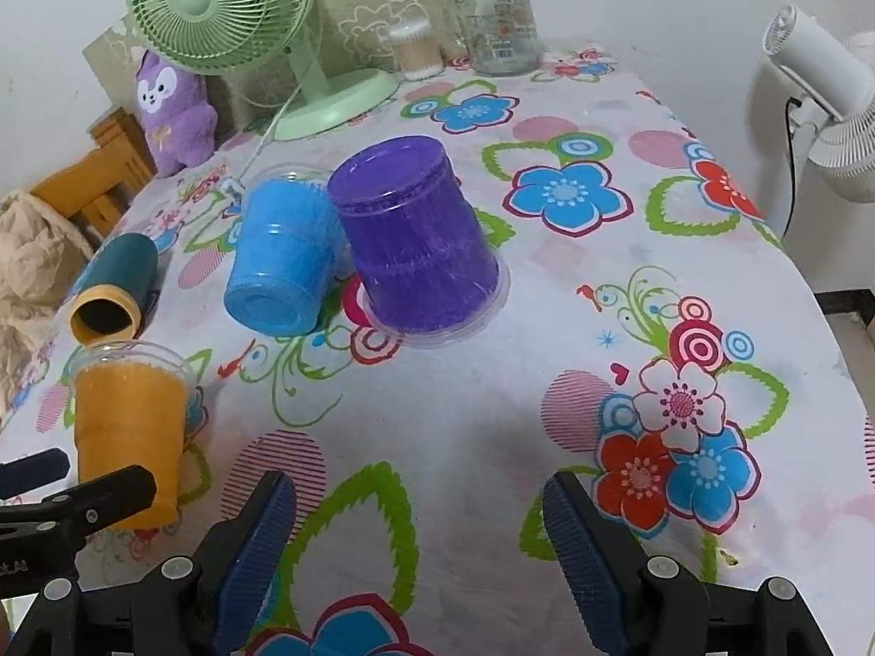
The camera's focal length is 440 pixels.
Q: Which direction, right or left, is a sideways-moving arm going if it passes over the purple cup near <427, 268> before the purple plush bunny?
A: left
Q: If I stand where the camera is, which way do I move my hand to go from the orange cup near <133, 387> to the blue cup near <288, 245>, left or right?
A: right
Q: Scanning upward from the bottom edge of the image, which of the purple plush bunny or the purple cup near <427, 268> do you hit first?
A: the purple cup
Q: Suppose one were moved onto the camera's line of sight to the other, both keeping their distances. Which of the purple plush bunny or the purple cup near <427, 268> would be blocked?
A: the purple plush bunny
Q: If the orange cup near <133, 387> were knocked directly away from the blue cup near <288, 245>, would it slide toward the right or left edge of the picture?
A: left
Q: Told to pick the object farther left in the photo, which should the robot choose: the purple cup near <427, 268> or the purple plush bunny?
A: the purple plush bunny
